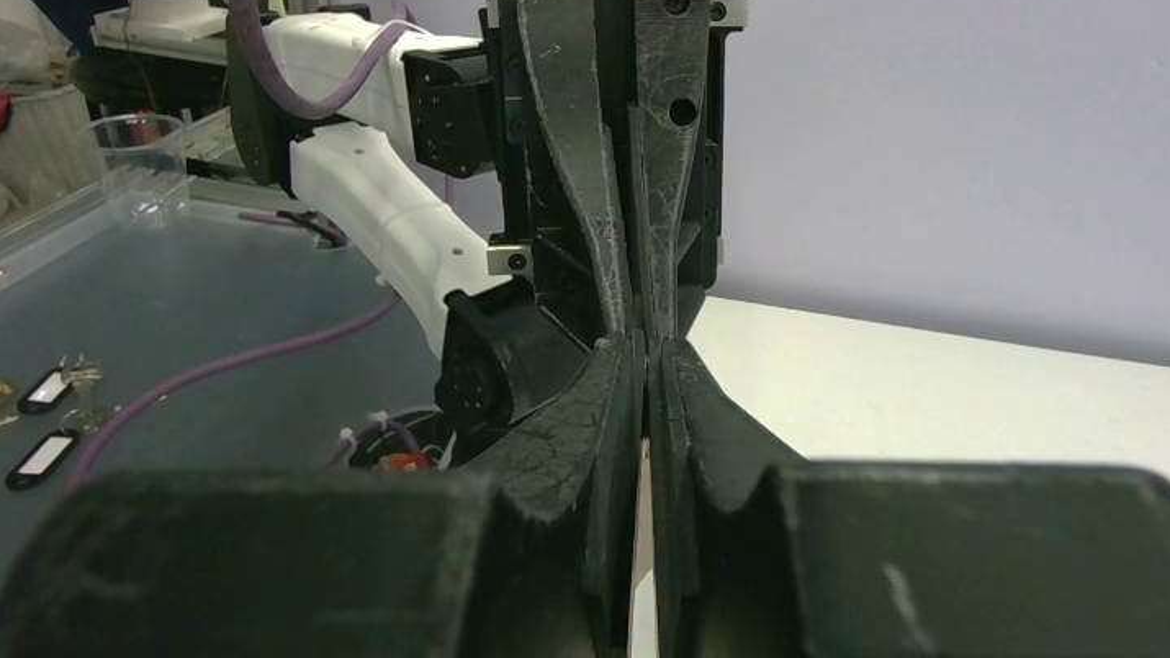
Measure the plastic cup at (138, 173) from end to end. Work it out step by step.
Real size: about 11.0 cm
Edge pixels: (134, 114), (142, 224)
Size in pixels = sqrt((142 - 134)^2 + (224 - 114)^2) = 110 px
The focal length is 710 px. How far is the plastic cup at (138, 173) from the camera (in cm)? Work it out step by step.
Depth = focal length * real size / size in pixels = 710 * 11.0 / 110 = 71.0 cm
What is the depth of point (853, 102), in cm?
62.7
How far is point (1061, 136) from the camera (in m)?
0.62
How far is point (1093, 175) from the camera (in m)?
0.64
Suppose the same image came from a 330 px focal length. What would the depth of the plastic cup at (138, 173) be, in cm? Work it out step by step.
Depth = focal length * real size / size in pixels = 330 * 11.0 / 110 = 33.0 cm
